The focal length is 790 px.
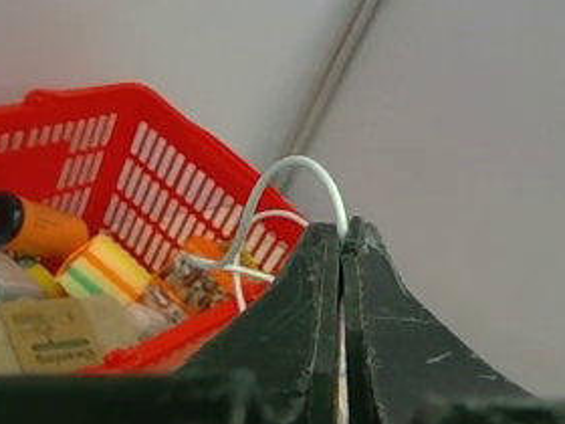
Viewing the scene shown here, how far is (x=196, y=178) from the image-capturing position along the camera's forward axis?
889 millimetres

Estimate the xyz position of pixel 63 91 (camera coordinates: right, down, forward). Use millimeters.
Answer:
(-226, -126, 829)

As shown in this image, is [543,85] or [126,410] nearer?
[126,410]

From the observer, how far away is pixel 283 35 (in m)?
1.07

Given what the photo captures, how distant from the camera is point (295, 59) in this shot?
1118 millimetres

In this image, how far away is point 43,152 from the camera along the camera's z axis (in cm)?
84.9

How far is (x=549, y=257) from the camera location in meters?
0.97

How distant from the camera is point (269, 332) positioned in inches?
3.73

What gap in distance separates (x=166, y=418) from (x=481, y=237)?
1037 millimetres

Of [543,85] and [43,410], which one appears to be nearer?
[43,410]

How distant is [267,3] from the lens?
3.304 feet

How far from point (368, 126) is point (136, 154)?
373 mm

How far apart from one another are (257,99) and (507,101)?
1.164 feet

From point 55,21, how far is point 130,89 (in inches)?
4.33

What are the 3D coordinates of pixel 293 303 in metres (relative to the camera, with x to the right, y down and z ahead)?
(0.002, 0.012, 0.105)

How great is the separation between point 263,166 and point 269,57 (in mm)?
216

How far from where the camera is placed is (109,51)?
91.2 cm

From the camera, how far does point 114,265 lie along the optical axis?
82.5 centimetres

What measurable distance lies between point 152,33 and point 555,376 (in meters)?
0.65

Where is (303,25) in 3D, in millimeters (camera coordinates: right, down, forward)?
(30, -260, 1079)
